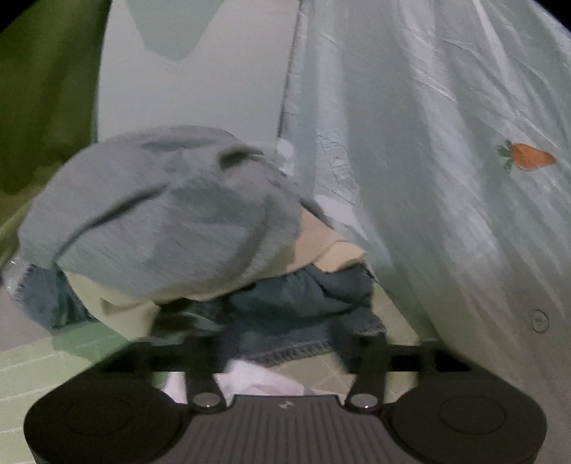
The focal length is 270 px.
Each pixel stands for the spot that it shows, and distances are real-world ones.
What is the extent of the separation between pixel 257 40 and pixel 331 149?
268 mm

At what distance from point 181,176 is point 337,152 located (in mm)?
320

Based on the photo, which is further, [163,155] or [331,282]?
[331,282]

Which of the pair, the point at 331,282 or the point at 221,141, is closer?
the point at 221,141

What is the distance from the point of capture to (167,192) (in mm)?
153

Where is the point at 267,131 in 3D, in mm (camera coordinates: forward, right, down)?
(511, -58, -272)

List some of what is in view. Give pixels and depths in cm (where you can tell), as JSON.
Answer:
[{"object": "pale white shirt", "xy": [253, 381]}, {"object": "green curtain", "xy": [43, 89]}, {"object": "grey garment", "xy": [161, 211], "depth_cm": 14.8}]

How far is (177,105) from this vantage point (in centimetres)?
36.7

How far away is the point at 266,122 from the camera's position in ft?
1.625

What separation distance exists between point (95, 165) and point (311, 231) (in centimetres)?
27.2

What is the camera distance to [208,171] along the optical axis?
15.0 cm

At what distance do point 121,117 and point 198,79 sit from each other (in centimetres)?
14.8

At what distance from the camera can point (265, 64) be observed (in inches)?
16.27

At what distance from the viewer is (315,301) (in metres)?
0.284

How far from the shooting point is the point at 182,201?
0.485 ft

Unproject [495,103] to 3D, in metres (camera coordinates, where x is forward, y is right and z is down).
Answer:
(0.182, 0.209, -0.166)

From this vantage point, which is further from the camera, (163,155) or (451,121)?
(451,121)

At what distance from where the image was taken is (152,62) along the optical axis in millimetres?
299
